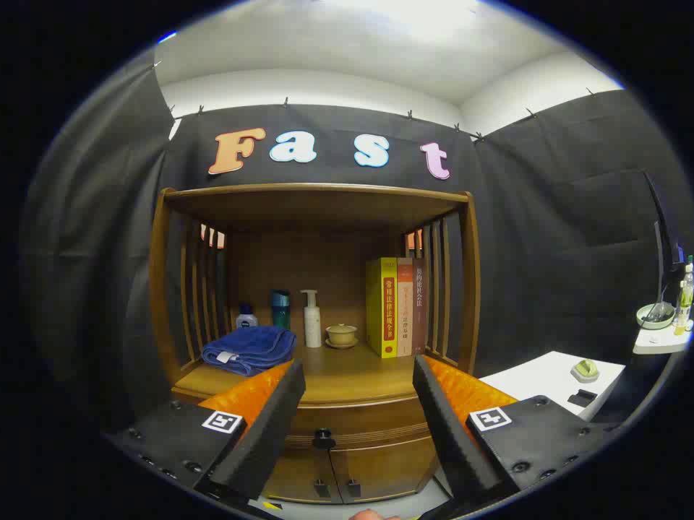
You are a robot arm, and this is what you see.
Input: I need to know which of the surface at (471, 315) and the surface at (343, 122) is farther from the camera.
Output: the surface at (343, 122)
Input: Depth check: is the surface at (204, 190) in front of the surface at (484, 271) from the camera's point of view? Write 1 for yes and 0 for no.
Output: 1
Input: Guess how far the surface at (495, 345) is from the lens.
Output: approximately 4 feet
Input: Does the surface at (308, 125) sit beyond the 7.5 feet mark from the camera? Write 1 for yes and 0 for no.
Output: 0
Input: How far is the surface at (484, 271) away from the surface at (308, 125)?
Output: approximately 5 feet
